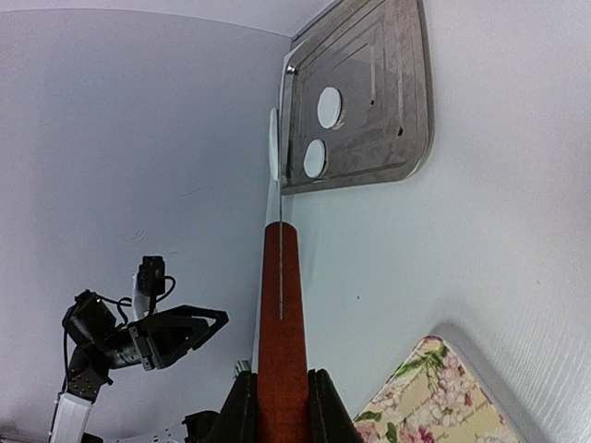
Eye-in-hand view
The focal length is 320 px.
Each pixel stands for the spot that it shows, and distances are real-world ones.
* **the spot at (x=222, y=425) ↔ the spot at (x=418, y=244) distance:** 0.231 m
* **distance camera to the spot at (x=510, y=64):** 0.166 m
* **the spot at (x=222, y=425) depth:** 0.065 m
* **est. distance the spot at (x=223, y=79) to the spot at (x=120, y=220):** 0.343 m
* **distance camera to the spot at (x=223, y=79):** 0.585 m
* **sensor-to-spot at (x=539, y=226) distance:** 0.152 m
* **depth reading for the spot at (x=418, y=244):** 0.255 m
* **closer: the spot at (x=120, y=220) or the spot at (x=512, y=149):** the spot at (x=512, y=149)
